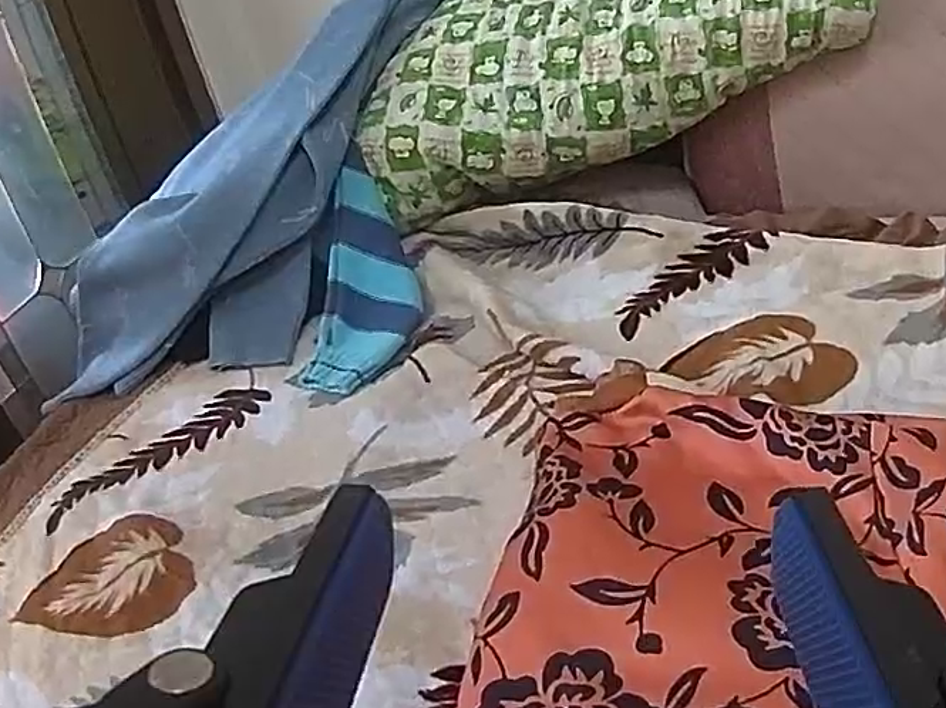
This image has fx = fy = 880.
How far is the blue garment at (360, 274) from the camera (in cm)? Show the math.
Physical size ≈ 8.7 cm
Edges: (326, 267), (418, 286)
Apparent size = sqrt((418 - 326)^2 + (286 - 267)^2) = 94 px
Depth = focal length * physical size / apparent size = 880 * 8.7 / 94 = 81.4 cm
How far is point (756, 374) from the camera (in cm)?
59.1
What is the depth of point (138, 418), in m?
0.705
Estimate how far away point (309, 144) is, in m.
0.767
